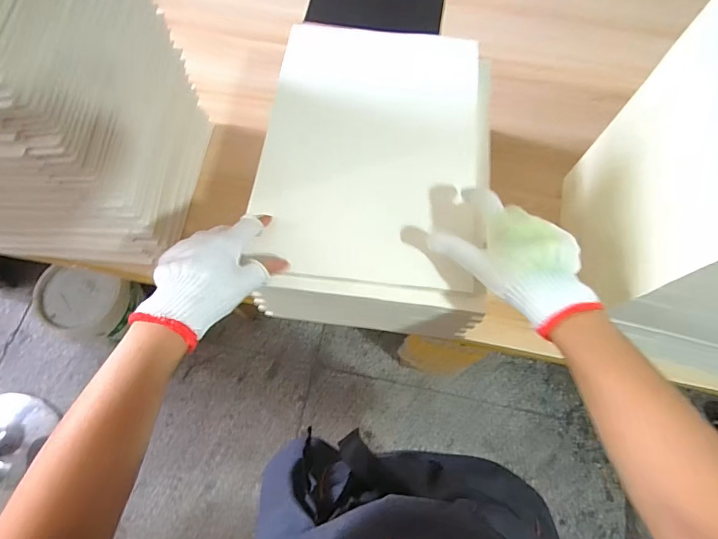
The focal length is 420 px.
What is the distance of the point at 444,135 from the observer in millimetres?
534

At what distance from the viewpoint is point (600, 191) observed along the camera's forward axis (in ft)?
1.74

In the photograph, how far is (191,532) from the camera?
1.17 metres

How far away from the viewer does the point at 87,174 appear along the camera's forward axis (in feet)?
1.31

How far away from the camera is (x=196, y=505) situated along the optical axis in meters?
1.19

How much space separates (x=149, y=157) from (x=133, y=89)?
0.08 m

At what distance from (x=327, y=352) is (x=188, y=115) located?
2.975 ft

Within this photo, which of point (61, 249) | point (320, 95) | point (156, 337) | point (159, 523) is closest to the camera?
point (156, 337)

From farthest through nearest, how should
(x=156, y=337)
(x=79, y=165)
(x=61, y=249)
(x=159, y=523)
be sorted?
1. (x=159, y=523)
2. (x=61, y=249)
3. (x=79, y=165)
4. (x=156, y=337)

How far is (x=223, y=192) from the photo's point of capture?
0.65m

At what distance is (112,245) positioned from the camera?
23.07 inches

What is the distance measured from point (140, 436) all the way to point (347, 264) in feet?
0.82

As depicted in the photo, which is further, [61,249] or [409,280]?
[61,249]

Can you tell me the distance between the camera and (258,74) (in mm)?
724

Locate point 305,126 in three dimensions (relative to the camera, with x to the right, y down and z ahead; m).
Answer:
(-0.067, -0.181, 0.531)

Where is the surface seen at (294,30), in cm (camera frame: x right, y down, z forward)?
(-9.1, -33.4, 58.7)

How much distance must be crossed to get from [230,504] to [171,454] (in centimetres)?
22.5

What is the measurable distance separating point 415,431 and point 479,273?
1.00m

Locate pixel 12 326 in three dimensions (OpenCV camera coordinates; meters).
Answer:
(-1.144, 0.187, 1.387)

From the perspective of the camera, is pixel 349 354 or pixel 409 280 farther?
pixel 349 354

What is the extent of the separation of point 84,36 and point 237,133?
0.31m

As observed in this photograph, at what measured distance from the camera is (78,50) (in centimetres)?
38.7

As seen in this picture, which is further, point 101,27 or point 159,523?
point 159,523
